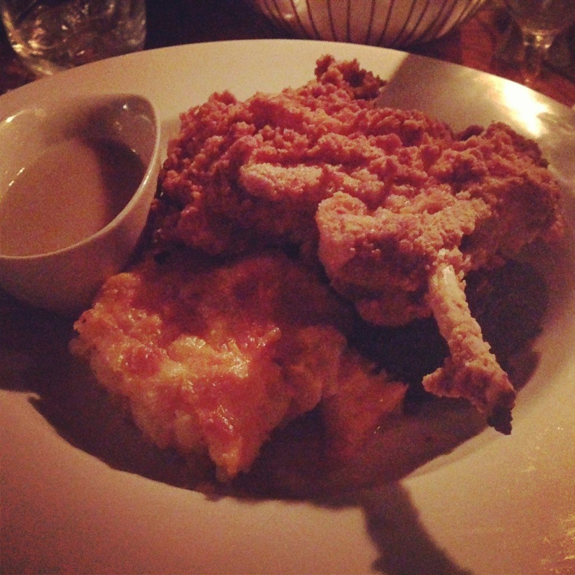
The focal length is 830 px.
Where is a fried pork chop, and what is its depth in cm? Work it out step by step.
Pixel: (366, 205)
Edges: (182, 124), (498, 263)
Size in pixels = √((498 − 182)² + (263 − 124)²) = 345 px
Real size ≈ 12.5 cm
Depth = focal length × real size ÷ size in pixels = 830 × 12.5 ÷ 345 = 30.1 cm
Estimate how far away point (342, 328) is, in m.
0.313
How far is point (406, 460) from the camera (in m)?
0.300
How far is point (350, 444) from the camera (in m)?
0.303
